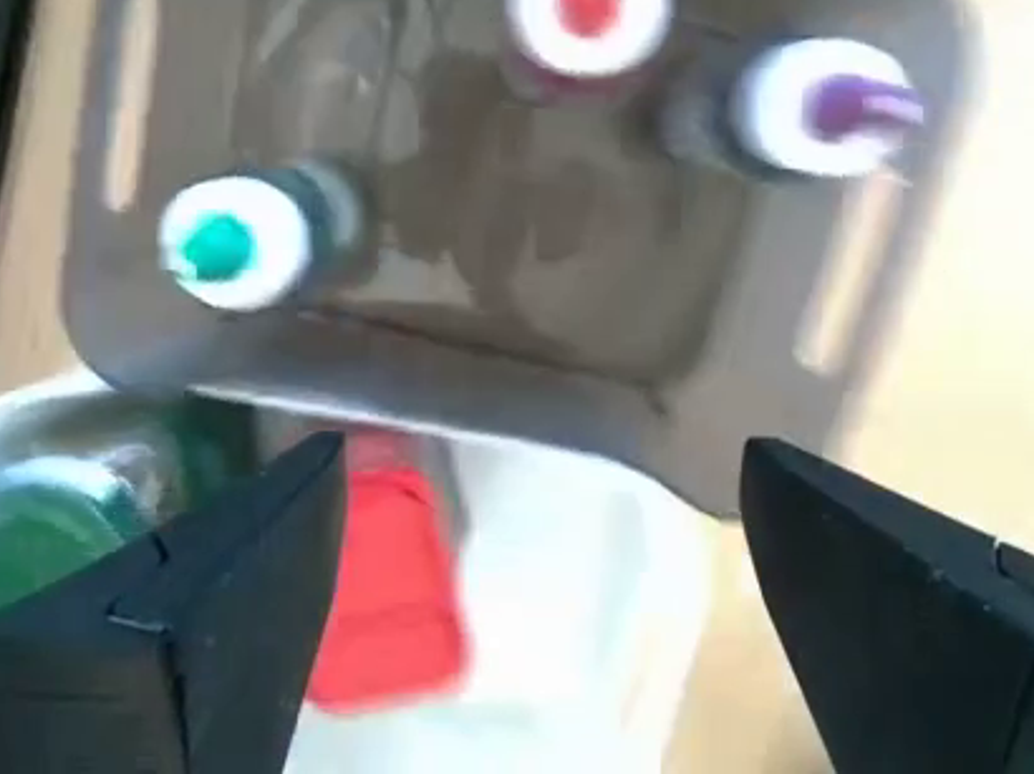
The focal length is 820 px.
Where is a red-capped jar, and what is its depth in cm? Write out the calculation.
Pixel: (387, 586)
Edge pixels: (383, 706), (422, 470)
Apparent size = √((422 - 383)² + (706 - 470)²) = 239 px
Actual size ≈ 6.5 cm
Depth = focal length × actual size / apparent size = 820 × 6.5 / 239 = 22.3 cm
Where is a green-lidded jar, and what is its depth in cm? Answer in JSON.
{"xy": [56, 508], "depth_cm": 17.8}
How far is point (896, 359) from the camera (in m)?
0.282
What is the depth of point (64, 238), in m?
0.272
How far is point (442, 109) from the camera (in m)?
0.262
